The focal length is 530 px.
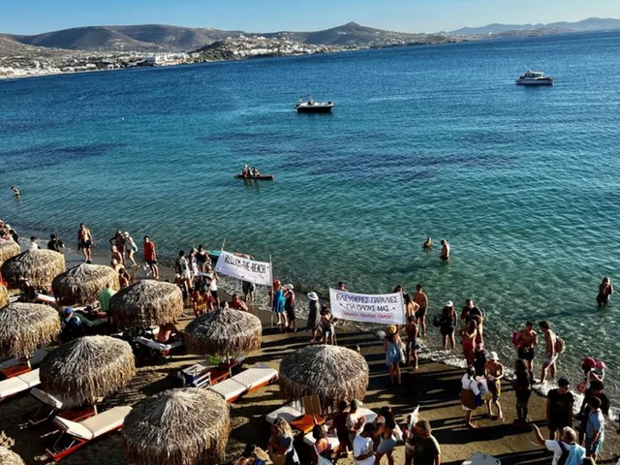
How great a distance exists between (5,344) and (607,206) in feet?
88.6

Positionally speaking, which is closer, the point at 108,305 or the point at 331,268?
the point at 108,305

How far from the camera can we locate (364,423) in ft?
32.3

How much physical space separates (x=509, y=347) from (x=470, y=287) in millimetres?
4312

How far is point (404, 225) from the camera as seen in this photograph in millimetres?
26090

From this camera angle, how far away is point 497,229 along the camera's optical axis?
81.5ft

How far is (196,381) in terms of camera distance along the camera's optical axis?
1235cm

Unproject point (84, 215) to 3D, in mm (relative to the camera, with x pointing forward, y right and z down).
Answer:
(31630, -13361, -1008)

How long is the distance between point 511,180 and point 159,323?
25.6 m

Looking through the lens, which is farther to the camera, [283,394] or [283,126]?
[283,126]

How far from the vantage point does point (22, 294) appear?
1740 cm

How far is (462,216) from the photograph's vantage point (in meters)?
26.9

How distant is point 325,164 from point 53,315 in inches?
1156

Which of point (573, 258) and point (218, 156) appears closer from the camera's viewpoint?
point (573, 258)

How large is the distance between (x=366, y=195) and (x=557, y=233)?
37.0 feet

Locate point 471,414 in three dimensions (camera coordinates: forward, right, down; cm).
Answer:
(1148, 355, 400)

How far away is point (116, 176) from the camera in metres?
41.3

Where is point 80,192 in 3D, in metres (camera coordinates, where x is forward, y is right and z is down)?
(37.02, -15.90, -2.80)

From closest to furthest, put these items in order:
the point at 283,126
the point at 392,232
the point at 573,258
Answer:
the point at 573,258 < the point at 392,232 < the point at 283,126

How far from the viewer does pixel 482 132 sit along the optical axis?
1948 inches

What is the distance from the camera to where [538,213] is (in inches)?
1044

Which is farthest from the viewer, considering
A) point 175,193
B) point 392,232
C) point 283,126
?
point 283,126

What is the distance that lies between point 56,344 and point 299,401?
820cm
